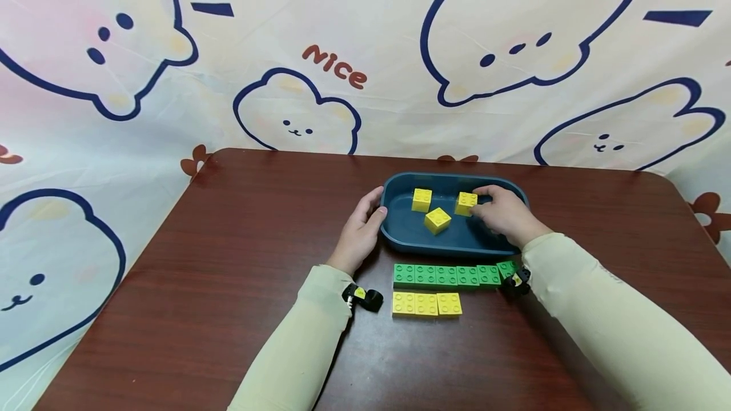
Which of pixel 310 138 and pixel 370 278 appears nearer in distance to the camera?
pixel 370 278

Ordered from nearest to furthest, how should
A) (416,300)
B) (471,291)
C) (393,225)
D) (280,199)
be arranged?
1. (416,300)
2. (471,291)
3. (393,225)
4. (280,199)

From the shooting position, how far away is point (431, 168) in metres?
0.600

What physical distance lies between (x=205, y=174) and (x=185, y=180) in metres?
0.040

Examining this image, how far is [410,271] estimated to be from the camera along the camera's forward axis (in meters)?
0.417

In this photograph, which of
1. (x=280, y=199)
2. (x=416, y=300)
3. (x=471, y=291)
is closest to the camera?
(x=416, y=300)

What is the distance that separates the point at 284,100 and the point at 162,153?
0.815ft

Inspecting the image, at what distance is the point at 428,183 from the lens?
534 millimetres

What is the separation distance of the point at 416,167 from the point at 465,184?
13.7 cm

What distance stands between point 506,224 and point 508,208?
30 millimetres

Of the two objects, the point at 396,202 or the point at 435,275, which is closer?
the point at 435,275

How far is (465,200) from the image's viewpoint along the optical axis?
492 mm

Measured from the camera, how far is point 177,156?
538mm

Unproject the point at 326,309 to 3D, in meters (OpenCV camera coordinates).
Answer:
(-0.061, 0.151, 0.359)

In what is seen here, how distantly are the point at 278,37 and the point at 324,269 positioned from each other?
1.273 feet

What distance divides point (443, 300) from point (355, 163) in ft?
1.246

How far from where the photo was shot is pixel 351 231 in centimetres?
41.9

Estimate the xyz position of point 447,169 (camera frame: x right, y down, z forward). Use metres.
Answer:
(0.166, -0.089, 0.600)

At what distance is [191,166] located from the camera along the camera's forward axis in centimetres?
58.6

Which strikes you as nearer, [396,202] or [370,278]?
[370,278]

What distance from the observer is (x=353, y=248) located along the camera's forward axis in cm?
40.6

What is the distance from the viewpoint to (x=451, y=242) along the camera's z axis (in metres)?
0.482

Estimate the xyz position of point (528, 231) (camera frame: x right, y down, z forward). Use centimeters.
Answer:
(20.6, 3.7, 35.9)
